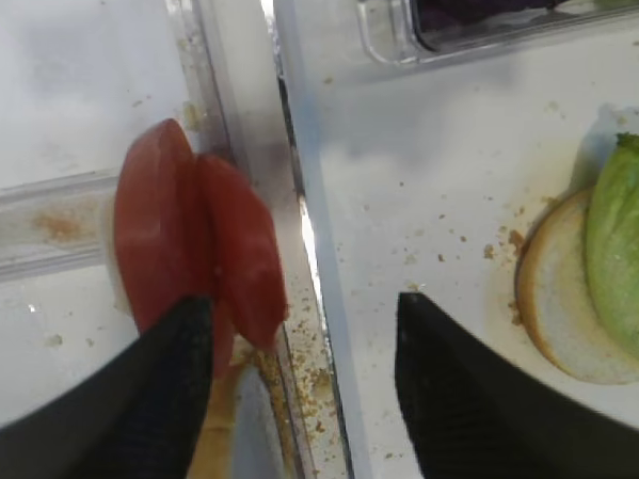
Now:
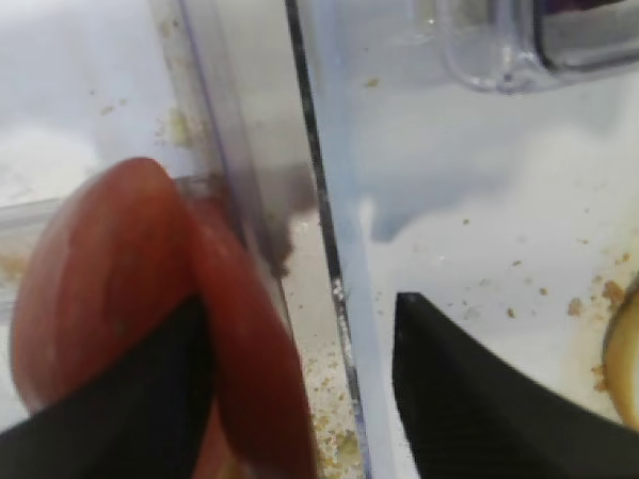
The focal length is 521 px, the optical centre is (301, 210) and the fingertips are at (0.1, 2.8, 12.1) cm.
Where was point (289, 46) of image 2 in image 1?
[269, 47]
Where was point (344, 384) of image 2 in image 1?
[316, 326]
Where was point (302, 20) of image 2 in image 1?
[278, 32]
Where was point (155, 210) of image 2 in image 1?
[187, 155]
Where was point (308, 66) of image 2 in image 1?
[283, 65]
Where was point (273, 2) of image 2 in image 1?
[257, 19]
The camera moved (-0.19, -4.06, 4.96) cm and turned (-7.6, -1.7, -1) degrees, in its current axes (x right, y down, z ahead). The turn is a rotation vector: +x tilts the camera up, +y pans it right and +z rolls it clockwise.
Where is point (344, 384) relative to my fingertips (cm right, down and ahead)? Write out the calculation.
In image 1: (316, 326)
Lens distortion: small
Corrected for the turn = (316, 326) rotated by (7.6, 1.7, 1) degrees = (330, 256)
Shift in y = 256 − 384 = -128 px
Pixels from centre = 256 − 210 = 46 px
Depth = (focal length × move down − pixels from centre × move ahead) ÷ shift = (521 × (-4.06) − 46 × 4.96) ÷ (-128) = (-2115.26 − 228.16) ÷ (-128) = -2343.42 ÷ (-128) = 18.3 cm
Right of the camera = (x − centre x) × depth ÷ focal length = (344 − 301) × 18.3 ÷ 521 = 1.5 cm
Down from the camera = (y − centre y) × depth ÷ focal length = (384 − 210) × 18.3 ÷ 521 = 6.1 cm
From the fingertips = (right, down, depth) − fingertips = (1.5, 6.1, 18.3) − (0.1, 2.8, 12.1) = (1.4, 3.3, 6.2) cm
Between the fingers? no
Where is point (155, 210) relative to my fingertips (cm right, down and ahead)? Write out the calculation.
In image 1: (187, 155)
Lens distortion: small
Corrected for the turn = (187, 155) rotated by (7.6, 1.7, 1) degrees = (202, 82)
Shift in y = 82 − 210 = -128 px
Pixels from centre = 82 − 210 = -128 px
Depth = (focal length × move down − pixels from centre × move ahead) ÷ shift = (521 × (-4.06) − (-128) × 4.96) ÷ (-128) = (-2115.26 − (-634.88)) ÷ (-128) = -1480.38 ÷ (-128) = 11.6 cm
Right of the camera = (x − centre x) × depth ÷ focal length = (155 − 301) × 11.6 ÷ 521 = -3.3 cm
Down from the camera = (y − centre y) × depth ÷ focal length = (210 − 210) × 11.6 ÷ 521 = 0.0 cm
From the fingertips = (right, down, depth) − fingertips = (-3.3, 0.0, 11.6) − (0.1, 2.8, 12.1) = (-3.4, -2.8, -0.5) cm
Between the fingers? no
